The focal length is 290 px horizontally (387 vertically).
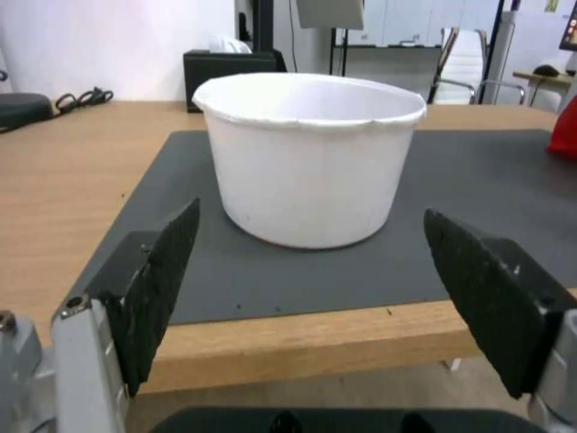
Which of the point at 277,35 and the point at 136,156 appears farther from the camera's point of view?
the point at 277,35

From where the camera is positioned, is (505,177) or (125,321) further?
(505,177)

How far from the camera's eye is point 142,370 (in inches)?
3.37

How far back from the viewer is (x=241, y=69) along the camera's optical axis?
641 millimetres

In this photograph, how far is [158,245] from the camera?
95 mm

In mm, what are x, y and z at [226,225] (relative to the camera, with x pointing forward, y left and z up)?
(296, 63, -7)

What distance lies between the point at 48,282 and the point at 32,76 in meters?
0.693

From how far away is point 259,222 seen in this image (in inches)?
10.28

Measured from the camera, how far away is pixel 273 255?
0.261 meters

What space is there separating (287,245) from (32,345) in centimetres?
20.1

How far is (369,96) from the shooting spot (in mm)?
361

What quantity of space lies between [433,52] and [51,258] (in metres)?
3.677

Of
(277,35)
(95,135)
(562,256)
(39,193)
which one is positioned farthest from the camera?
(277,35)

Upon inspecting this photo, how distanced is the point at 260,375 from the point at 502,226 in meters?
0.286

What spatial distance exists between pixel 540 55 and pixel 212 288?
4.205 m

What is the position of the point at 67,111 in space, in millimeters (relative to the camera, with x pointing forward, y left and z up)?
(614, 469, 166)

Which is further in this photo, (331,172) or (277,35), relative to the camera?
(277,35)

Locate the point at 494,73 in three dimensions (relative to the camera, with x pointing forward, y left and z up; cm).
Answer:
(316.9, -225.7, 117.1)

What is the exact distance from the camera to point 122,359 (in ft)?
0.257

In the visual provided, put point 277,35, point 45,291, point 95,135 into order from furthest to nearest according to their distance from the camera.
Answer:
1. point 277,35
2. point 95,135
3. point 45,291

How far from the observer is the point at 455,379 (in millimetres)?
1091

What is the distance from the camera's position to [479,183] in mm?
399

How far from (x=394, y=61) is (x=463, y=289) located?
345.9 cm
